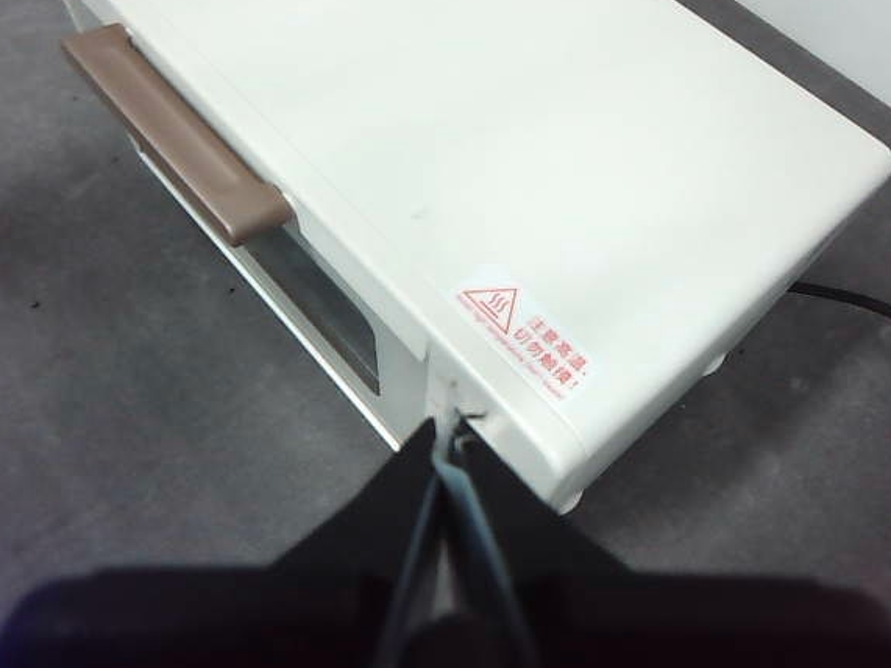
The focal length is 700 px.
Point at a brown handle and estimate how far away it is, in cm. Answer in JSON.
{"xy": [242, 206], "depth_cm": 26.4}
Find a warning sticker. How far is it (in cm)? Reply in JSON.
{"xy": [531, 339], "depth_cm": 23.0}
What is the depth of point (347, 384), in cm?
39.1
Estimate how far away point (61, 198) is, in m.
0.49
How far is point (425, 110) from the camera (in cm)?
27.5
